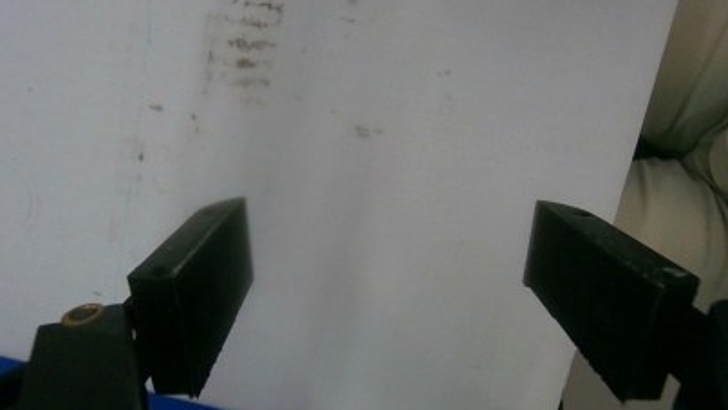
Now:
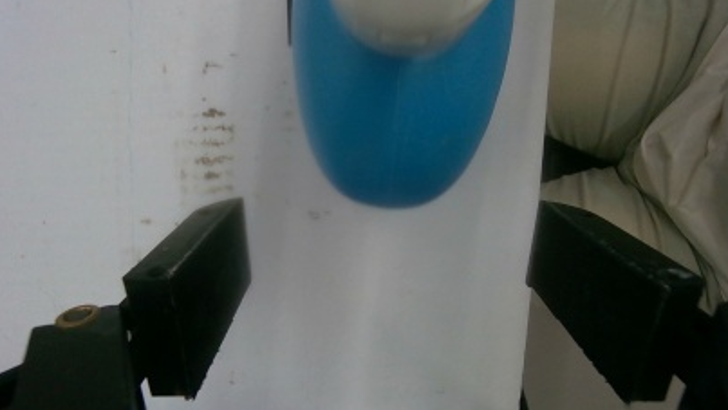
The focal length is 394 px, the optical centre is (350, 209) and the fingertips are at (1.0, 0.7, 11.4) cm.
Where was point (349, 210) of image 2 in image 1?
[404, 132]
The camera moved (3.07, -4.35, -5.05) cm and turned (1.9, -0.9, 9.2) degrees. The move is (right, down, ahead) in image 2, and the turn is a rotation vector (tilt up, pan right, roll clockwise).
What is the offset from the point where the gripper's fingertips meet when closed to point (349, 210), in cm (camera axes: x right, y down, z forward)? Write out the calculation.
In image 1: (404, 132)
Lens distortion: small
With the camera's turn undone = (404, 132) rotated by (-1.9, 0.9, -9.2) degrees = (398, 137)
Parallax in y = 137 - 210 = -73 px
Pixels from centre = 137 - 209 = -72 px
Depth = (focal length * move down - pixels from centre * move ahead) / parallax = (394 * (-4.35) - (-72) * (-5.05)) / (-73) = (-1713.9 - 363.6) / (-73) = -2077.5 / (-73) = 28.5 cm
Right of the camera = (x - centre x) * depth / focal length = (349 - 350) * 28.5 / 394 = -0.1 cm
Down from the camera = (y - centre y) * depth / focal length = (210 - 209) * 28.5 / 394 = 0.1 cm
From the fingertips = (right, down, depth) - fingertips = (-0.1, 0.1, 28.5) - (1.0, 0.7, 11.4) = (-1.1, -0.6, 17.1) cm
Between the fingers? no
